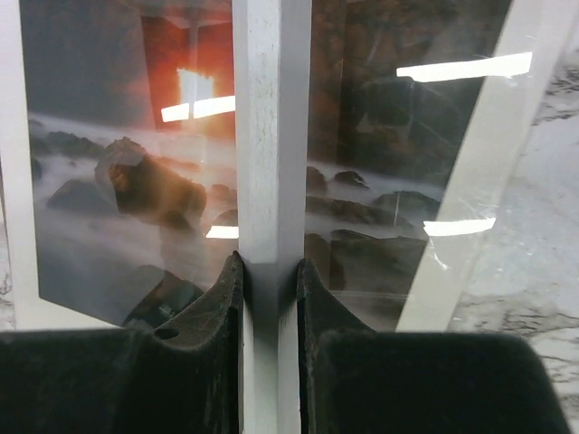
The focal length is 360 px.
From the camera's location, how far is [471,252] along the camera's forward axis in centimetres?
18.2

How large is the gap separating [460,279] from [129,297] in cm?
21.3

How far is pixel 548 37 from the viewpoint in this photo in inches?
5.81

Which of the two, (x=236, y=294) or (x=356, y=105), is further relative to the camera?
(x=356, y=105)

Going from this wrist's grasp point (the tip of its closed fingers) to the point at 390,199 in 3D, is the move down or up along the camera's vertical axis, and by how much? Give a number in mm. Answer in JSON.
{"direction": "up", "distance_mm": 30}

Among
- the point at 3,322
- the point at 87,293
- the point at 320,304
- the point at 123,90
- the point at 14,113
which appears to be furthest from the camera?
the point at 3,322

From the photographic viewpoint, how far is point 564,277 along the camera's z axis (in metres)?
0.175

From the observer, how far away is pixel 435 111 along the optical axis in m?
0.165

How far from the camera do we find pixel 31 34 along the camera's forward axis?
0.205m

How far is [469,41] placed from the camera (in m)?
0.154

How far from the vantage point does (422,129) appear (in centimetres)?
16.9

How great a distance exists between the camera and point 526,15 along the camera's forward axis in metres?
0.147

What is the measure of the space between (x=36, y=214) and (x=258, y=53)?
0.746ft

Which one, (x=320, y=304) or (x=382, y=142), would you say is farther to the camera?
(x=382, y=142)

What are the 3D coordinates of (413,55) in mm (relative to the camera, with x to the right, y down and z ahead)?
(55, -75, 160)

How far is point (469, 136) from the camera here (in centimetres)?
16.5

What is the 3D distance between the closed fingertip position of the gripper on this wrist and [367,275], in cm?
7.0

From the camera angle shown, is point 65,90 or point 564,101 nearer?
point 564,101

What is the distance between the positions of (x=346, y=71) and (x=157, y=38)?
10.2 cm

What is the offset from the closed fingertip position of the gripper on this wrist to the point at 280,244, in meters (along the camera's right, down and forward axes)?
(0.002, -0.011, -0.024)

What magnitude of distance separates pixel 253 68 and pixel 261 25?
0.012 m

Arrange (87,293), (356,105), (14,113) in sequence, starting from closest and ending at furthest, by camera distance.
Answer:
1. (356,105)
2. (14,113)
3. (87,293)

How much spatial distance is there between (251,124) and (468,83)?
0.357 feet

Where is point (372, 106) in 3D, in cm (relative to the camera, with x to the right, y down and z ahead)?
(3.9, -5.5, 17.1)

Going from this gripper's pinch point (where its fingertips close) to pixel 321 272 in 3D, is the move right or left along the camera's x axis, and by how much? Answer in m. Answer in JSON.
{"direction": "right", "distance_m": 0.023}

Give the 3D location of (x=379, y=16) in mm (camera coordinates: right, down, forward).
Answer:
(39, -92, 159)

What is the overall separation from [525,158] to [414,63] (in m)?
0.068
